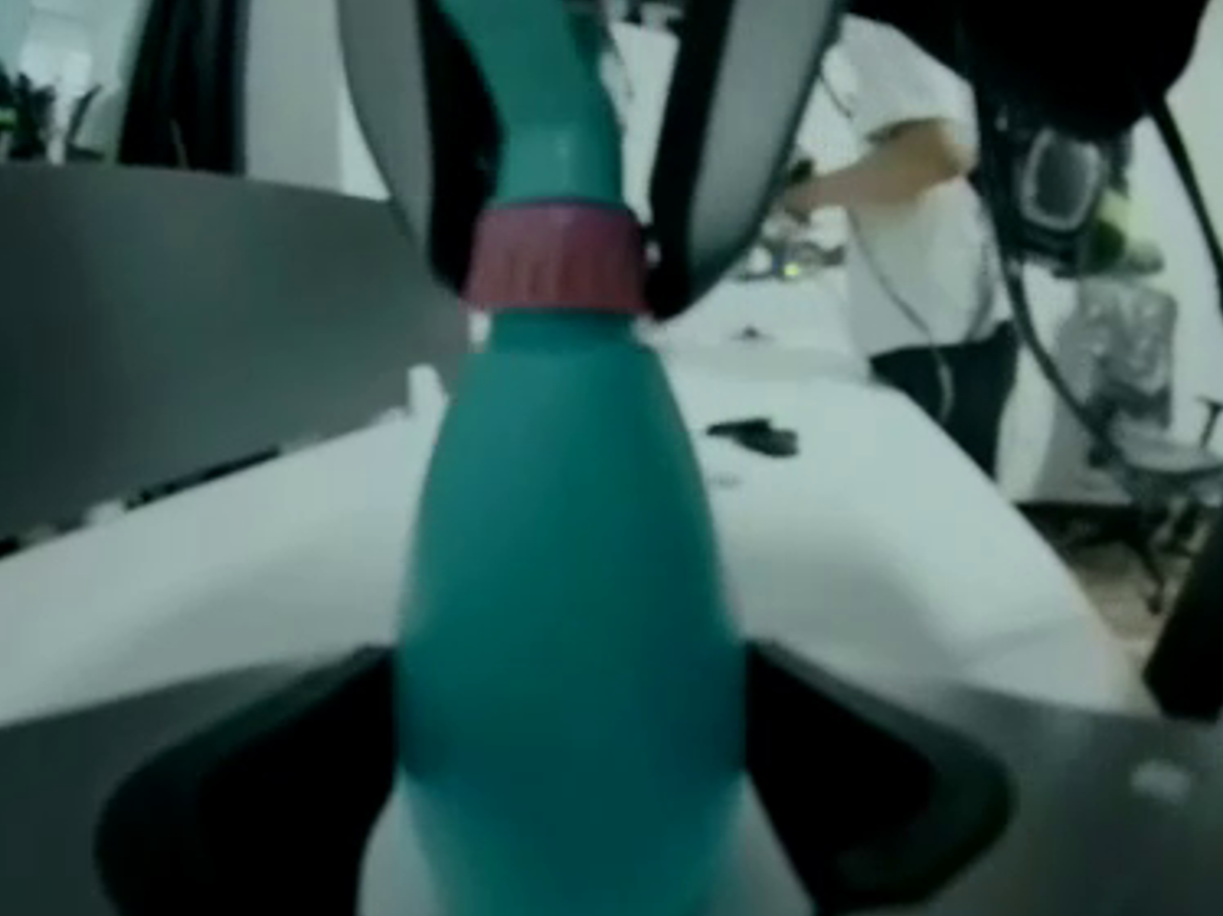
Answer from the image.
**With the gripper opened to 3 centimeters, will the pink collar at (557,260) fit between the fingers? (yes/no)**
Yes

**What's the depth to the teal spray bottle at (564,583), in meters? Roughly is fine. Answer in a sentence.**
From the lens, the teal spray bottle at (564,583) is about 0.06 meters away.

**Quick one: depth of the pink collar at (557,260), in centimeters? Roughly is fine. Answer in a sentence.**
From the viewpoint of this photo, the pink collar at (557,260) is 7 centimeters away.

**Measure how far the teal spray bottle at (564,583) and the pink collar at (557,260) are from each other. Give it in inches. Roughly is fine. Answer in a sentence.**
Measured in 3D, the distance from the teal spray bottle at (564,583) to the pink collar at (557,260) is 2 inches.

